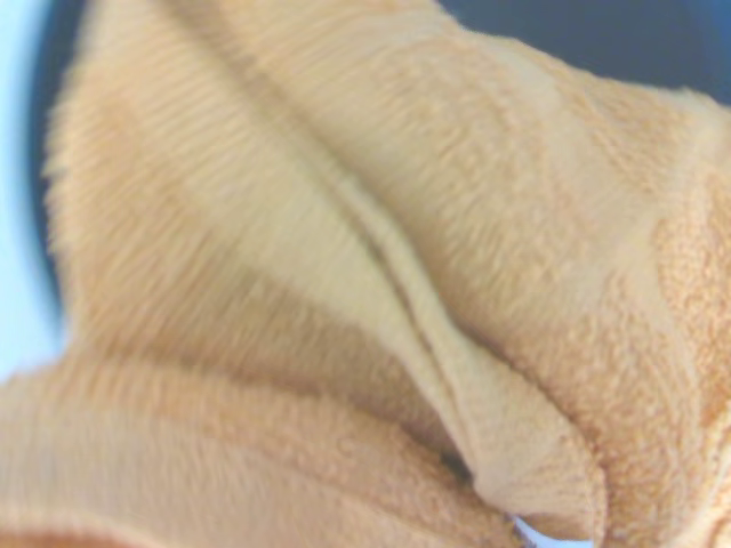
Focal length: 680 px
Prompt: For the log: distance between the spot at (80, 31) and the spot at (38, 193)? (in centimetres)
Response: The spot at (80, 31) and the spot at (38, 193) sit about 3.9 cm from each other.

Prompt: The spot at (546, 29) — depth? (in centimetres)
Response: From where the picture was taken, the spot at (546, 29) is about 19.3 cm away.

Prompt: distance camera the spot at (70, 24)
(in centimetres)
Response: In camera coordinates, the spot at (70, 24) has a depth of 16.0 cm.

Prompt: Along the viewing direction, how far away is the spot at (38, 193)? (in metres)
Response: Measured from the camera, the spot at (38, 193) is 0.159 m away.

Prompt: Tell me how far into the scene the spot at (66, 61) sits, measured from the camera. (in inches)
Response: From the viewpoint of this photo, the spot at (66, 61) is 6.3 in away.

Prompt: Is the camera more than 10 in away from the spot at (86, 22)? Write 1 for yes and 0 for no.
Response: 0

